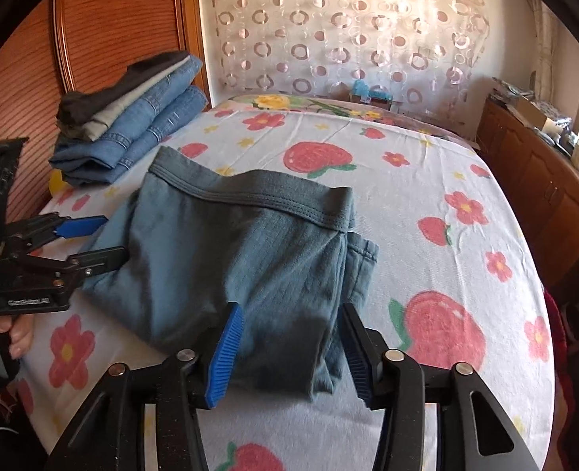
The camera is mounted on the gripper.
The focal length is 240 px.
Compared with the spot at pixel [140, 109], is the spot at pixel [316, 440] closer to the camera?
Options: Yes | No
Yes
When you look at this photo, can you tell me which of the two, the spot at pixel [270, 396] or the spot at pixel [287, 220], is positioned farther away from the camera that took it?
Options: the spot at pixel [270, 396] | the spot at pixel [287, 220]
the spot at pixel [287, 220]
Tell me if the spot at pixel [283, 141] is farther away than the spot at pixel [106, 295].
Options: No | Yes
Yes
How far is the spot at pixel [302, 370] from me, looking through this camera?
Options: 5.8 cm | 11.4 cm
11.4 cm
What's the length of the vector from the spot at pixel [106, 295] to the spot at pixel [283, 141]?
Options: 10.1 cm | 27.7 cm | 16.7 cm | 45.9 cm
27.7 cm
